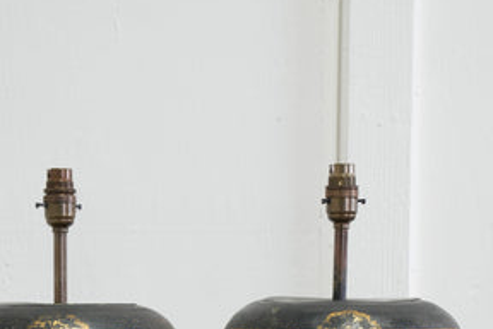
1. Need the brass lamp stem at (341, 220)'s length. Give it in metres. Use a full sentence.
The estimated length of the brass lamp stem at (341, 220) is 0.14 m.
